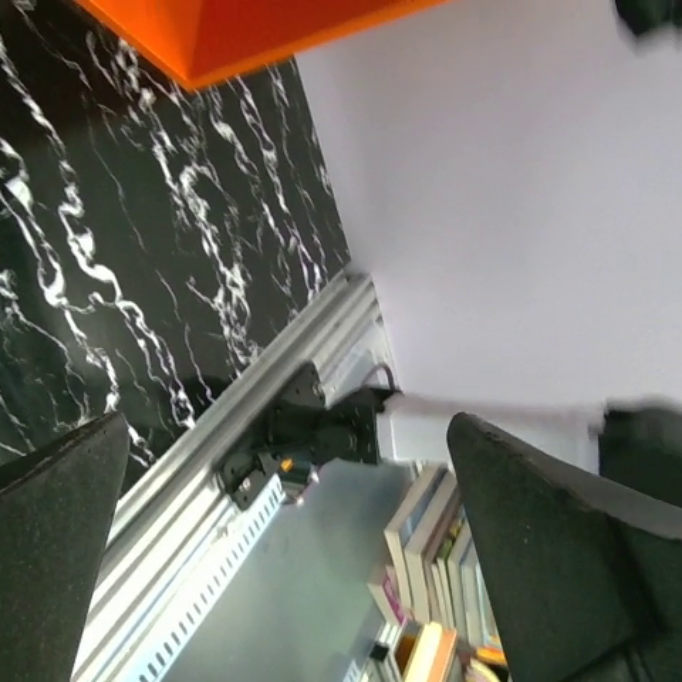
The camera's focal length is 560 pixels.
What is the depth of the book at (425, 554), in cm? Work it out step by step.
Real span ≈ 21.5 cm
Opposite edges: (412, 611), (443, 478)
Apparent span = √((443 - 412)² + (611 - 478)²) = 137 px
Depth = focal length × real span / apparent span = 560 × 21.5 / 137 = 87.9 cm
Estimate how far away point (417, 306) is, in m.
0.833
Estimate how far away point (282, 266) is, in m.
0.664
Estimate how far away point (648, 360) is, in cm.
71.4
